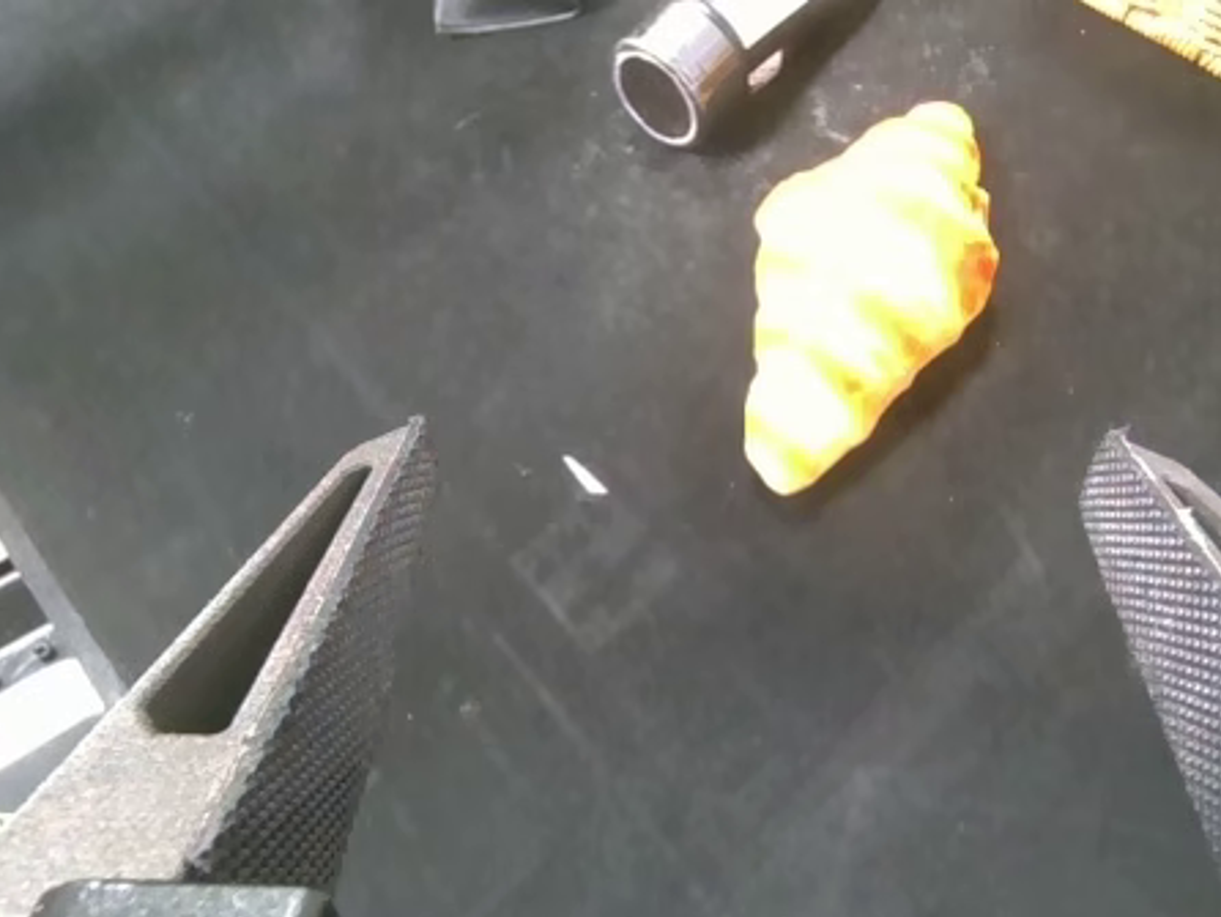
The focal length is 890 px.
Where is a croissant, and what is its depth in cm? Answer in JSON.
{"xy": [869, 288], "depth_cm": 28.8}
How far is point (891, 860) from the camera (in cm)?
27.7
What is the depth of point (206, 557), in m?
0.365
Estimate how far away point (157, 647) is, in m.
0.360
